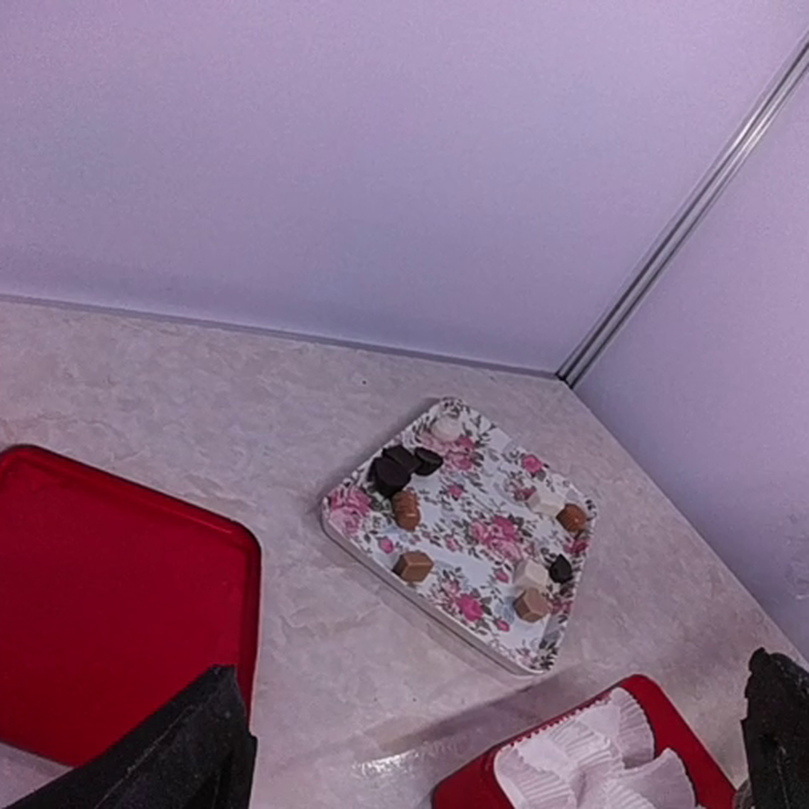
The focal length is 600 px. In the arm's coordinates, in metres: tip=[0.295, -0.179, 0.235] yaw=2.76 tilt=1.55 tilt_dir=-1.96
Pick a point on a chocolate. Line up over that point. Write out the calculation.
Chocolate: at (428, 462)
Where the gripper would land: below the picture
Error right in the picture ≈ 0.059 m
Error up in the picture ≈ 0.393 m
Picture right, in the arm's axes = (cos(yaw), sin(yaw)) = (cos(2.76), sin(2.76)) = (-0.928, 0.372)
Picture up, in the arm's axes = (-sin(yaw), cos(yaw)) = (-0.372, -0.928)
Move = error right × picture right + error up × picture up = 0.059 × (-0.928, 0.372) + 0.393 × (-0.372, -0.928) = (-0.201, -0.343) m
Goal = tip + move = (0.295, -0.179) + (-0.201, -0.343) = (0.094, -0.522) m
Length of the move = √((-0.201)² + (-0.343)²) = 0.398 m
Lined up already (within 0.02 m)? 0.398 ≥ 0.02, so no
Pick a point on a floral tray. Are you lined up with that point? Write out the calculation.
Floral tray: at (477, 530)
Where the gripper would land: below the picture
Error right in the picture ≈ 0.121 m
Error up in the picture ≈ 0.356 m
Picture right, in the arm's axes = (cos(yaw), sin(yaw)) = (cos(2.76), sin(2.76)) = (-0.928, 0.372)
Picture up, in the arm's axes = (-sin(yaw), cos(yaw)) = (-0.372, -0.928)
Move = error right × picture right + error up × picture up = 0.121 × (-0.928, 0.372) + 0.356 × (-0.372, -0.928) = (-0.245, -0.285) m
Goal = tip + move = (0.295, -0.179) + (-0.245, -0.285) = (0.050, -0.464) m
Length of the move = √((-0.245)² + (-0.285)²) = 0.376 m
Lined up (within 0.02 m)? 0.376 ≥ 0.02, so no
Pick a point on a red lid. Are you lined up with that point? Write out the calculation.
Red lid: at (100, 589)
Where the gripper would land: below the picture
Error right in the picture ≈ -0.118 m
Error up in the picture ≈ 0.137 m
Picture right, in the arm's axes = (cos(yaw), sin(yaw)) = (cos(2.76), sin(2.76)) = (-0.928, 0.372)
Picture up, in the arm's axes = (-sin(yaw), cos(yaw)) = (-0.372, -0.928)
Move = error right × picture right + error up × picture up = -0.118 × (-0.928, 0.372) + 0.137 × (-0.372, -0.928) = (0.059, -0.171) m
Goal = tip + move = (0.295, -0.179) + (0.059, -0.171) = (0.354, -0.350) m
Length of the move = √(0.059² + (-0.171)²) = 0.181 m
Lined up (within 0.02 m)? 0.181 ≥ 0.02, so no
